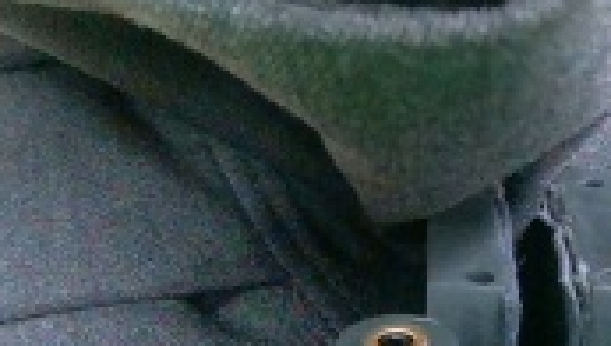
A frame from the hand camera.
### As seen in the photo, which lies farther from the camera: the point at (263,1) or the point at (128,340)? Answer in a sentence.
The point at (128,340) sits farther back.

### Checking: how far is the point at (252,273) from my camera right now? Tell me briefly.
Somewhere near 0.12 metres.

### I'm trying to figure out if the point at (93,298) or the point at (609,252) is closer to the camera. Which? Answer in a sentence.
The point at (609,252) is closest.

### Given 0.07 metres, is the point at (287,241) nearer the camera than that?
No

